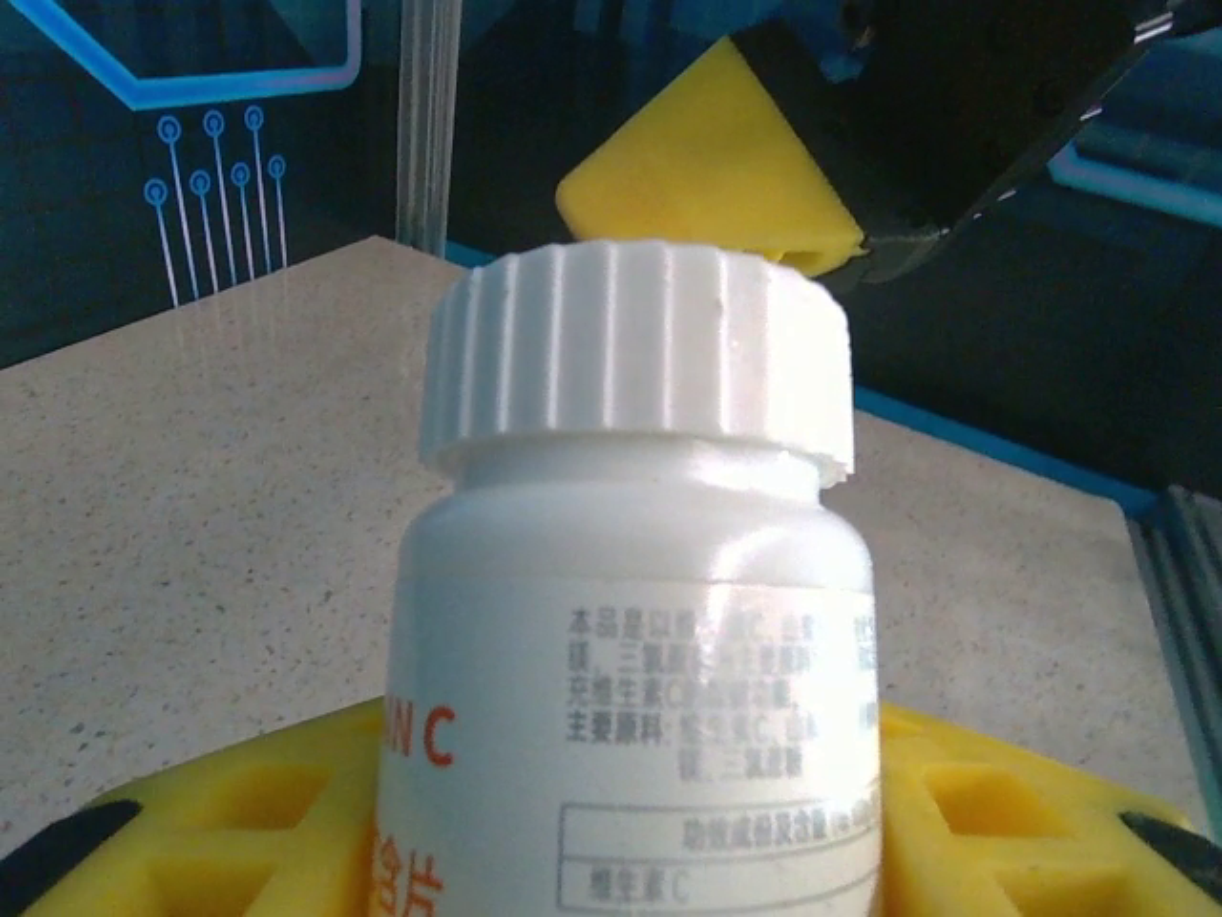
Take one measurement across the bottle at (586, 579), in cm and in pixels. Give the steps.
Physical size ~ 4.0 cm
Edge pixels: (398, 579), (871, 579)
Size in the image = 871 - 398 = 473 px
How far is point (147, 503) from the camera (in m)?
0.389
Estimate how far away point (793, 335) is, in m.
0.060
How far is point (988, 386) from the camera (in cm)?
62.8
